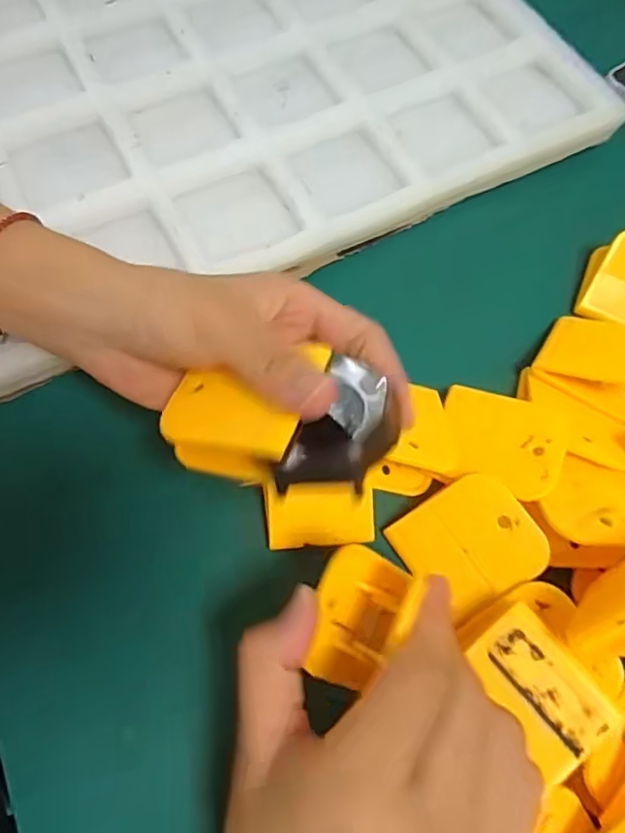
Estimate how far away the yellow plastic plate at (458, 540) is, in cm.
25.3
